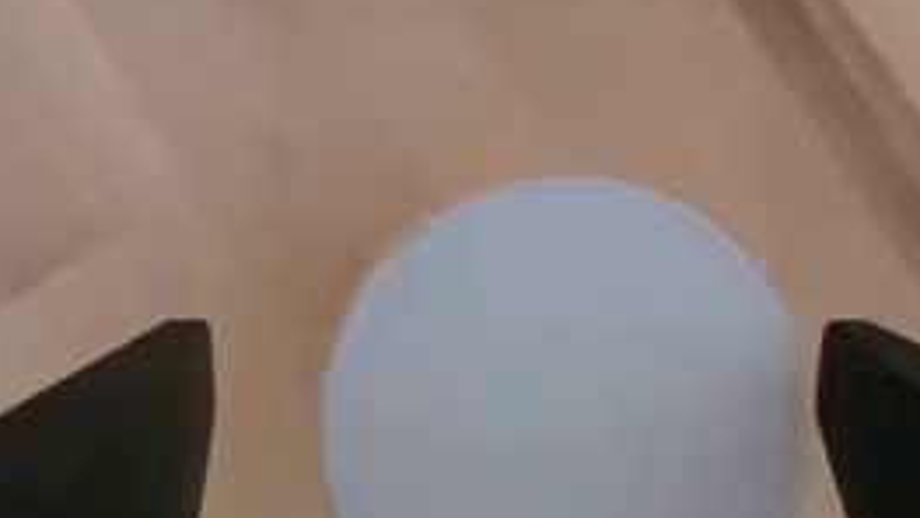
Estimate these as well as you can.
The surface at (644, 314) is 5.8 cm above the table.
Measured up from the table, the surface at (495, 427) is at 5.8 cm.
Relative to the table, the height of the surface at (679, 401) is 5.8 cm.
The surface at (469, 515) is 5.9 cm above the table.
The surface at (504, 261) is 5.7 cm above the table.
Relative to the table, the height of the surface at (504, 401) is 5.8 cm.
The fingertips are 5.9 cm off the table.
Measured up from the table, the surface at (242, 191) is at 0.0 cm.
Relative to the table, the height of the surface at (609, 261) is 5.8 cm.
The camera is 16.9 cm above the table.
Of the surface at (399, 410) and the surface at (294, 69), the surface at (294, 69) is lower.
